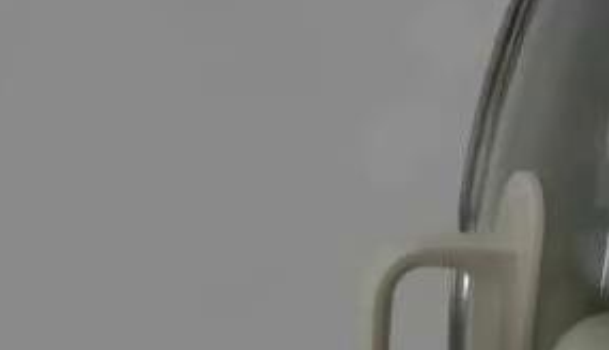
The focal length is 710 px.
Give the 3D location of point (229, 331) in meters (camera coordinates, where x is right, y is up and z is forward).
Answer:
(-0.052, -0.109, 0.483)

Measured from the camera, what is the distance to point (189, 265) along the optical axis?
0.48m

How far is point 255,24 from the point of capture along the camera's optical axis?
48.6 centimetres

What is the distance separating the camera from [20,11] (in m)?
0.48

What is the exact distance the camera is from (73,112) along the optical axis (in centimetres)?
47.7

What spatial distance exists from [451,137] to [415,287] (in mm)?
108

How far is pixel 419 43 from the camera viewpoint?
19.43 inches

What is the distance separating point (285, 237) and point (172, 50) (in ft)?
0.48

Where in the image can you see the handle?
(505, 327)

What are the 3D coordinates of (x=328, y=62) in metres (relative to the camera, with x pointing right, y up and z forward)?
(0.017, 0.075, 0.489)

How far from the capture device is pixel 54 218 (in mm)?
475

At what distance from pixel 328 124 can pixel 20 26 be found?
8.24 inches

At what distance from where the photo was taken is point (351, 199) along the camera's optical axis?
0.49 metres

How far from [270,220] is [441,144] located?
0.13 meters

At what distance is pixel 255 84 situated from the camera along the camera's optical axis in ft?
1.59
